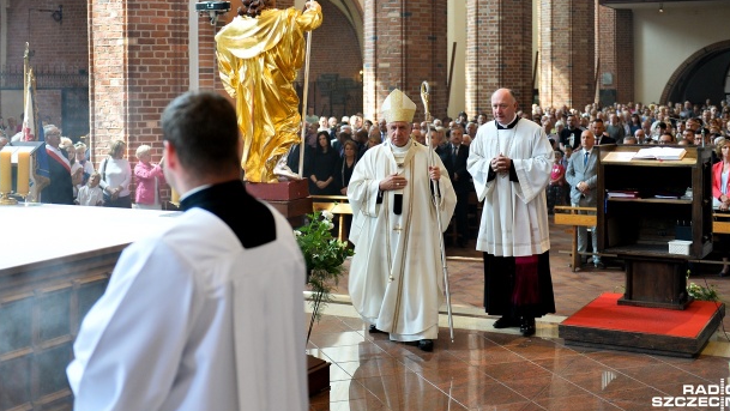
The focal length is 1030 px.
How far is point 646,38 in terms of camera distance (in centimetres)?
3416

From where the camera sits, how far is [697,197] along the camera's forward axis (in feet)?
24.6

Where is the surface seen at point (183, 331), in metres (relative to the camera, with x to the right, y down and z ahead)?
(-0.44, 0.30, 2.48)

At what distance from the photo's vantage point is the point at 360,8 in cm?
2581

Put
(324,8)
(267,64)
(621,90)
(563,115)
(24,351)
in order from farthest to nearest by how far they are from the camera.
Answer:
1. (621,90)
2. (324,8)
3. (563,115)
4. (267,64)
5. (24,351)

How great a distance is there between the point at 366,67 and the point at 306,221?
6.67 meters

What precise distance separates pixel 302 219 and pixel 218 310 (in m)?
5.38

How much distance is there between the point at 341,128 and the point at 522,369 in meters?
9.14

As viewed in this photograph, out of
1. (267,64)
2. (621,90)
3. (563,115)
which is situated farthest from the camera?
(621,90)

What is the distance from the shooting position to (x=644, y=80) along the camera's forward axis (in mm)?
34600

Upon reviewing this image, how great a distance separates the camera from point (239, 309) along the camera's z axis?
2589 millimetres

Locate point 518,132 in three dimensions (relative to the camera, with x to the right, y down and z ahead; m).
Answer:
(1.19, -0.57, 7.97)

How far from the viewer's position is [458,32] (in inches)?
1030

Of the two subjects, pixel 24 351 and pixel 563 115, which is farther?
pixel 563 115

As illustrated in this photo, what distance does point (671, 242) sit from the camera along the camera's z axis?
7.63m

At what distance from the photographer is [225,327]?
8.39 feet

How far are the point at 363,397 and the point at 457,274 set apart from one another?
450 centimetres

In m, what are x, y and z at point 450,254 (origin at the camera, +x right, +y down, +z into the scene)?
(1.03, 0.59, 12.39)

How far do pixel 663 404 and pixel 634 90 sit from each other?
98.9 ft

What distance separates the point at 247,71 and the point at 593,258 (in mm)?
5491

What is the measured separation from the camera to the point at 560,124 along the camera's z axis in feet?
62.1
